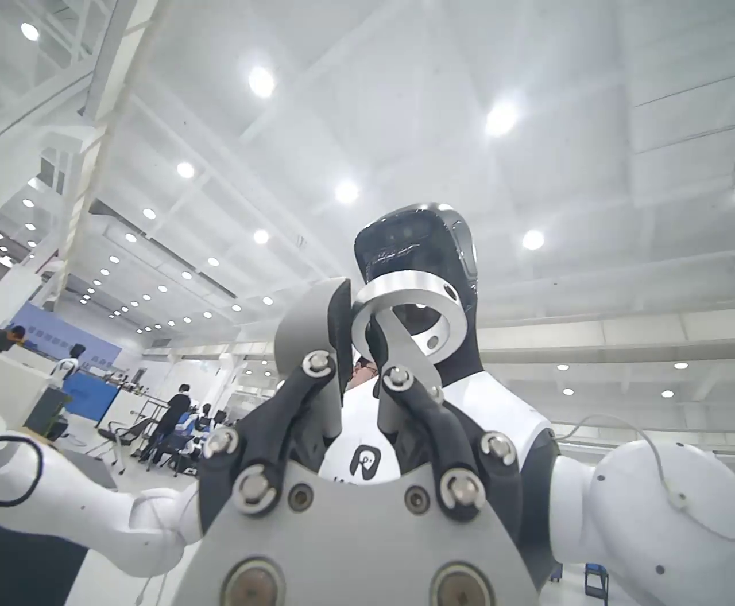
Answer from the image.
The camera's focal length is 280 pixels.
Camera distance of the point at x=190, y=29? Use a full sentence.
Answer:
From the lens, the point at x=190, y=29 is about 3.69 m away.
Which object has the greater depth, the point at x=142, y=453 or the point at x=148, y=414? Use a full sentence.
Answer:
Of the two, the point at x=142, y=453 and the point at x=148, y=414, the farther is the point at x=148, y=414.
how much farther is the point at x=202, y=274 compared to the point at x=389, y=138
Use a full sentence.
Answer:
The depth gap between the point at x=389, y=138 and the farther point at x=202, y=274 is 3.07 m.
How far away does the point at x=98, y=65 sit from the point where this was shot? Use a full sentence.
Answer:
Seen from the camera, the point at x=98, y=65 lies at a depth of 3.52 m.
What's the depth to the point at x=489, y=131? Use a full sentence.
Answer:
The camera's distance to the point at x=489, y=131 comes out to 4.05 m.
